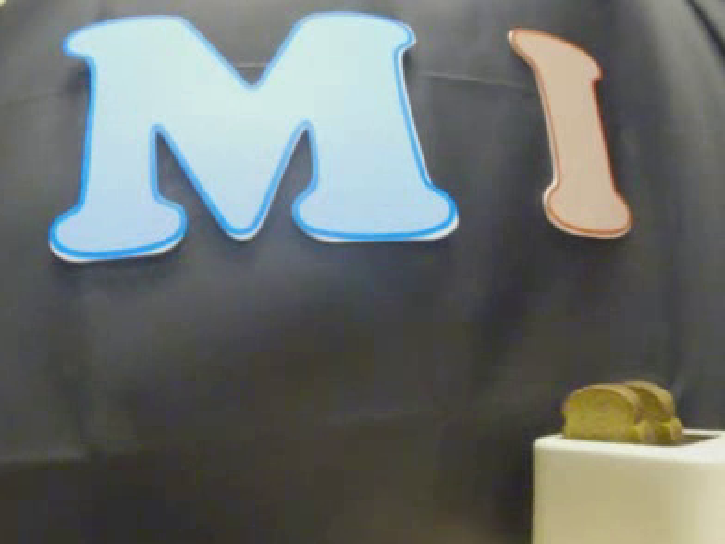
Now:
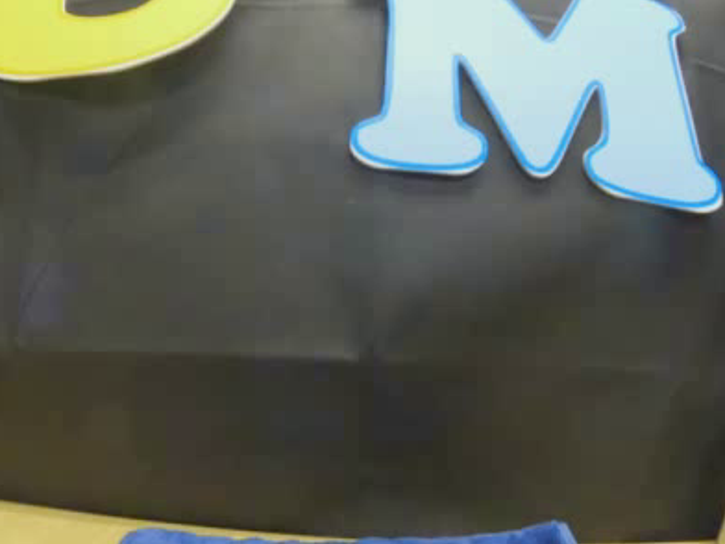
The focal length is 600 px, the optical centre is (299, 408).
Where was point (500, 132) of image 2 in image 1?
[200, 199]
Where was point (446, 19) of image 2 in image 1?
[146, 88]
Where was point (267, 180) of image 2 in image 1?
out of view
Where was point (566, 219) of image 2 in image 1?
[284, 275]
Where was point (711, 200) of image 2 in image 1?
[444, 224]
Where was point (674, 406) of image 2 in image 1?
[442, 445]
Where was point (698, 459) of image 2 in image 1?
[491, 493]
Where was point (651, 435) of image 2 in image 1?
[422, 479]
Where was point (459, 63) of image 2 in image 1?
[157, 134]
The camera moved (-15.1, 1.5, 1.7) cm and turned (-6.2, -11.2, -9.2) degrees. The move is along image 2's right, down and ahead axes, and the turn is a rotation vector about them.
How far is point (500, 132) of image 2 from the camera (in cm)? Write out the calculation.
Match in image 1: (200, 199)
Lens distortion: too large to triangulate
Depth by eye: about 52.4 cm
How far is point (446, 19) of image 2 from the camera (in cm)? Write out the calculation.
Match in image 1: (146, 88)
Lens distortion: too large to triangulate
Depth by eye: about 50.4 cm
